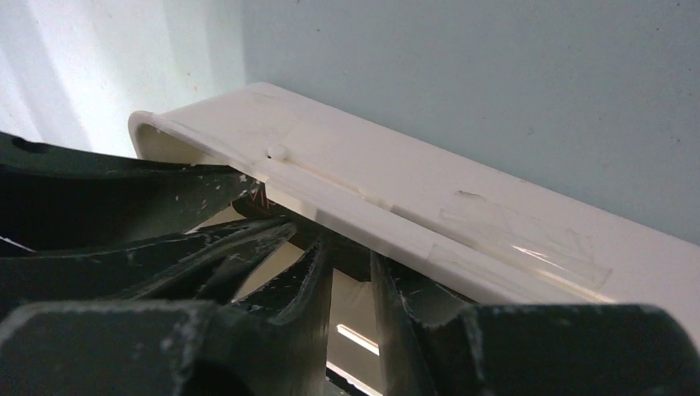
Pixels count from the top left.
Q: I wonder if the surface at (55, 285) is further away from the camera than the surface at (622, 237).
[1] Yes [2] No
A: [2] No
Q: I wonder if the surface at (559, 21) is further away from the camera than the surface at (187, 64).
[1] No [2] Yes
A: [1] No
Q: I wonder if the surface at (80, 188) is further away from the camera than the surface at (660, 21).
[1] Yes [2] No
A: [1] Yes
